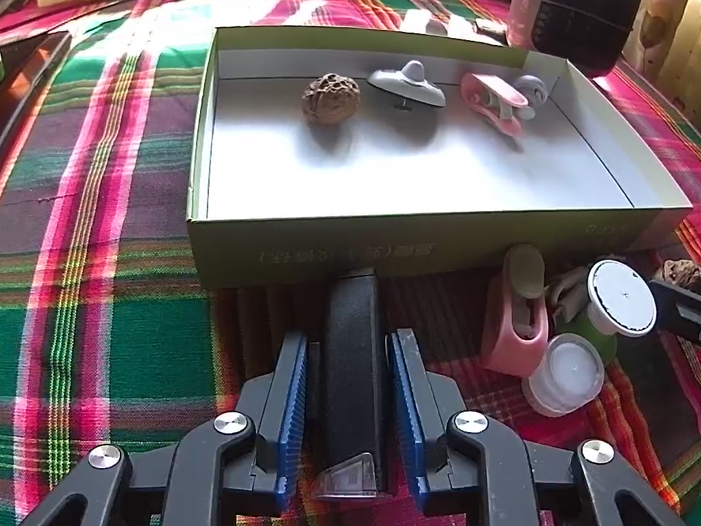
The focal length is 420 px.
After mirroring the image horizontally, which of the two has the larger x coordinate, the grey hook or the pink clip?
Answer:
The grey hook.
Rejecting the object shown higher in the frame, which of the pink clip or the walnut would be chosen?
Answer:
The pink clip.
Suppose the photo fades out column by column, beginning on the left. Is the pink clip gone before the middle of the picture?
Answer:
No.
